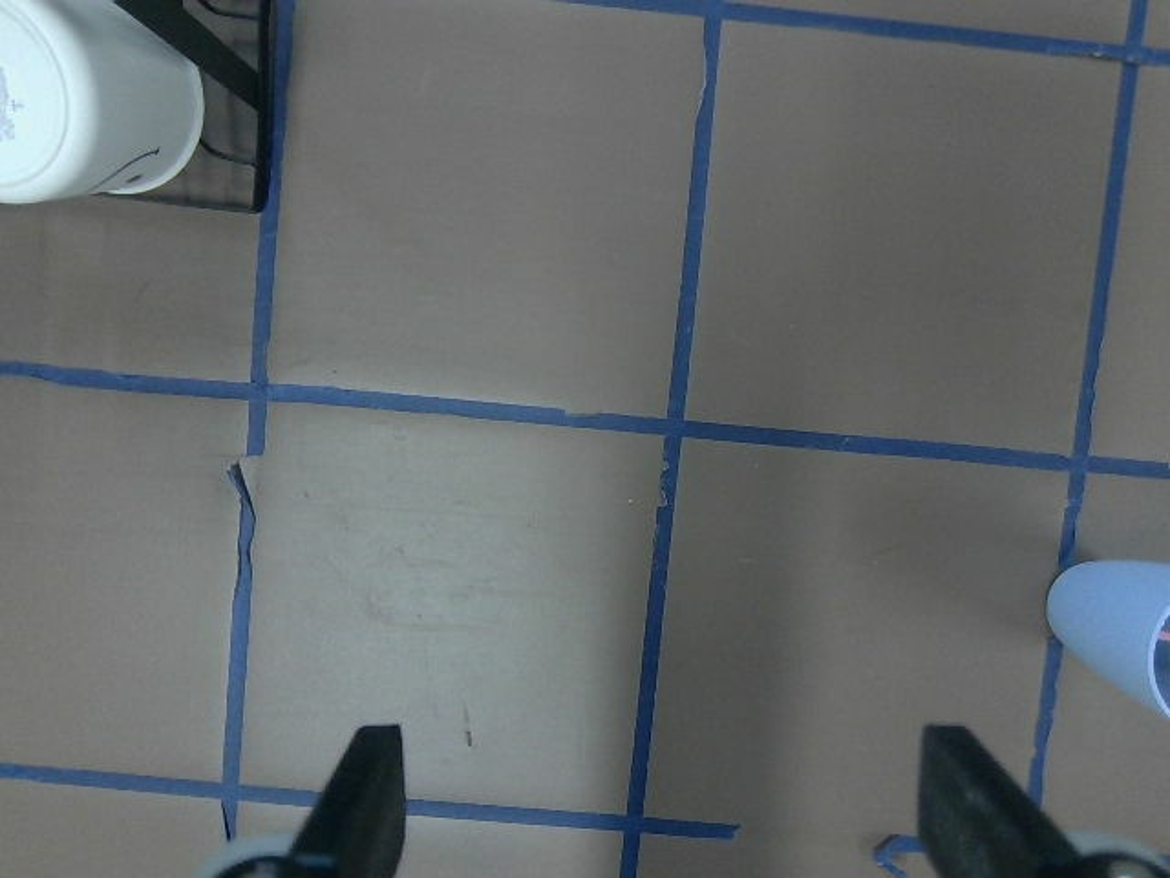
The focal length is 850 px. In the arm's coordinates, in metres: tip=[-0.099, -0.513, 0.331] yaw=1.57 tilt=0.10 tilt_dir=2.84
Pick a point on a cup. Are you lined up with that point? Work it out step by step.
Cup: at (99, 99)
Going straight down, the gripper lands at: (599, 531)
Error right in the image ≈ -0.197 m
Error up in the image ≈ 0.192 m
Image right, in the arm's axes = (cos(yaw), sin(yaw)) = (cos(1.57), sin(1.57)) = (0.001, 1.000)
Image up, in the arm's axes = (-sin(yaw), cos(yaw)) = (-1.000, 0.001)
Move = error right × image right + error up × image up = -0.197 × (0.001, 1.000) + 0.192 × (-1.000, 0.001) = (-0.192, -0.197) m
New position = tip + move = (-0.099, -0.513) + (-0.192, -0.197) = (-0.291, -0.710) m
Length of the move = √((-0.192)² + (-0.197)²) = 0.275 m
Lined up (within 0.02 m)? 0.275 ≥ 0.02, so no
